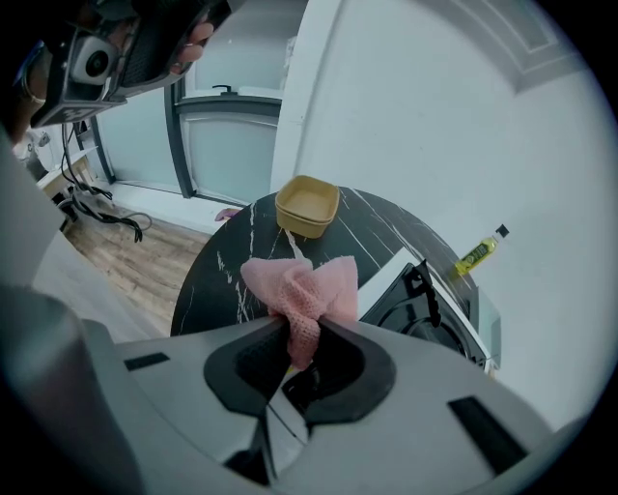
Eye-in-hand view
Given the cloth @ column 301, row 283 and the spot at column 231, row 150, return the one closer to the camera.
the cloth @ column 301, row 283

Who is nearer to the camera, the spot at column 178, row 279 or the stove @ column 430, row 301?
the stove @ column 430, row 301

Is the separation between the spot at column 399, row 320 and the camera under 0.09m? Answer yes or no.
no

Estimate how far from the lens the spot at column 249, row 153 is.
0.897m

